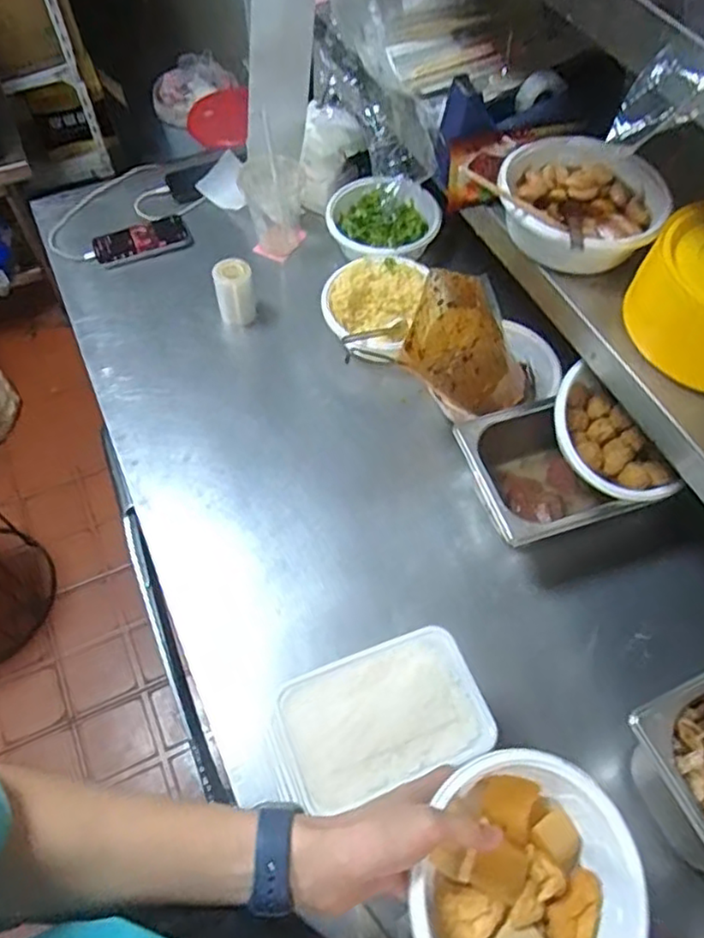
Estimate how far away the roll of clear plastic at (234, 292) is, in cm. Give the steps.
Endpoints: (229, 258), (240, 328)
Real span ≈ 10.0 cm
Span in pixels = √((240 - 229)² + (328 - 258)²) = 71 px
Focal length ≈ 660 px
Depth = focal length × real span / span in pixels = 660 × 10.0 / 71 = 93.0 cm
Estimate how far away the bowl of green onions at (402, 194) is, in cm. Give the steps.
Endpoints: (324, 218), (442, 218)
Real span ≈ 18.1 cm
Span in pixels = 442 - 324 = 118 px
Depth = focal length × real span / span in pixels = 660 × 18.1 / 118 = 101.2 cm
